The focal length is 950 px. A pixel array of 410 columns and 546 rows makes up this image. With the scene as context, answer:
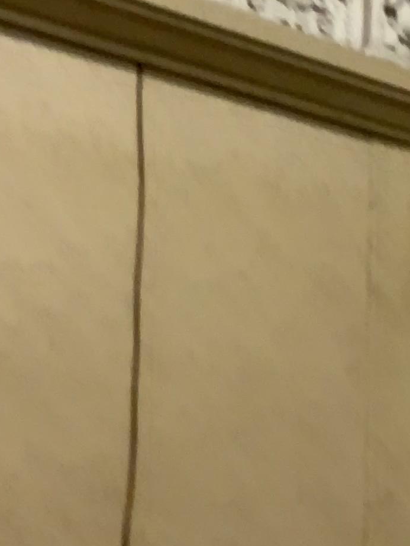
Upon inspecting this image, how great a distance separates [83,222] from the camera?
1525 mm

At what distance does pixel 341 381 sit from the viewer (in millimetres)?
1724

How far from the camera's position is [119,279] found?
1539mm

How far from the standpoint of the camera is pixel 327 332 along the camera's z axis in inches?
67.9

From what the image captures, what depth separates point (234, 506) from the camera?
1.58 meters

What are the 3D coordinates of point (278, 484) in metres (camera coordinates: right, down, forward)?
(0.12, 0.35, 1.63)

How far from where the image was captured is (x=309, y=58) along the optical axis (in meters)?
1.69

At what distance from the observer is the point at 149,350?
5.07ft

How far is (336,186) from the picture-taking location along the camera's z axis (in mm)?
1786

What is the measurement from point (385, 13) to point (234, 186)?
1.88 feet

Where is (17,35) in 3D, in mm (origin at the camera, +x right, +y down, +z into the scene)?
(-299, -378, 1512)

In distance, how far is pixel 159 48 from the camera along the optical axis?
5.28 ft

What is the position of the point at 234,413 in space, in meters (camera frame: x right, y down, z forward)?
(0.05, 0.23, 1.60)
